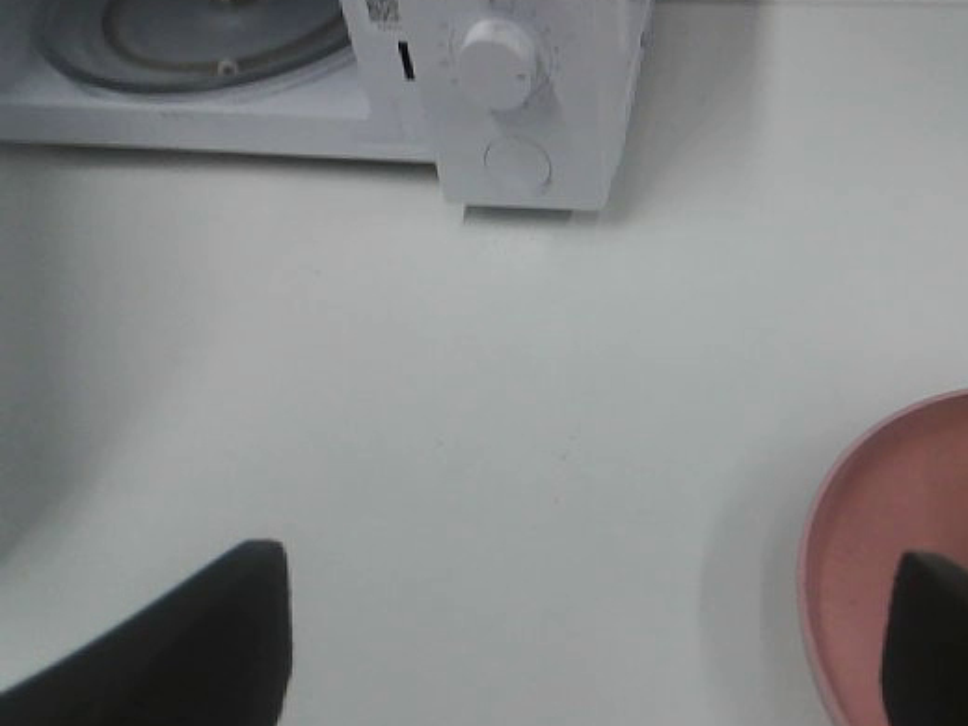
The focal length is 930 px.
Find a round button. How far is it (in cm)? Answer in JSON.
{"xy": [497, 64], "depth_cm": 42.9}
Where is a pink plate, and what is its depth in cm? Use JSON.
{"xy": [903, 488], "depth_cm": 37.4}
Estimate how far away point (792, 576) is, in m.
0.370
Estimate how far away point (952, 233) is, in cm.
48.9
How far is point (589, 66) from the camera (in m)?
0.442
